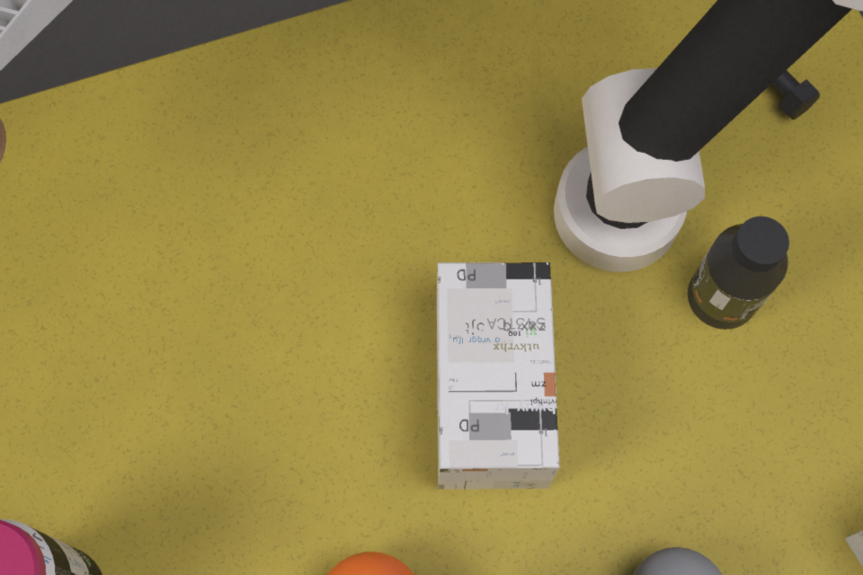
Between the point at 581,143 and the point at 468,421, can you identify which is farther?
the point at 581,143

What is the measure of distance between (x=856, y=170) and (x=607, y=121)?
0.747 ft

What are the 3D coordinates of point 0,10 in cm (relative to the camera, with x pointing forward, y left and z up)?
(57.1, 20.9, 13.5)

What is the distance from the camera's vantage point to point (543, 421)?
671 mm

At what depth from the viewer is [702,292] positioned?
0.736 metres

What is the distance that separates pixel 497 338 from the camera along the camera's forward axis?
688mm

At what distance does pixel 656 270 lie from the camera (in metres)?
0.776

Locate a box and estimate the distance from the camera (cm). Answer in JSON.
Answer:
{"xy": [495, 376], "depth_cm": 68.0}

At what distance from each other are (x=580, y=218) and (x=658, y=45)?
0.546 feet

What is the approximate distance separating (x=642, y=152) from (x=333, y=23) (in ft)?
0.929

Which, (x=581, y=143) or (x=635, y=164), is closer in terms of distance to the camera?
(x=635, y=164)

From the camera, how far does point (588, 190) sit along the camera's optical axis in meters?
0.744

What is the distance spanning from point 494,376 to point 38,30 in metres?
0.308

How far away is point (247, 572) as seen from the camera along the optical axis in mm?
708

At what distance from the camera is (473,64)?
82.7 cm

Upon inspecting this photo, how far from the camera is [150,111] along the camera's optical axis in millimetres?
813

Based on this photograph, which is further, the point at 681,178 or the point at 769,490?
the point at 769,490

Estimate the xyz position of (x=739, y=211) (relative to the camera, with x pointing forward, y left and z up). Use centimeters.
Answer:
(79.1, -20.7, 5.1)
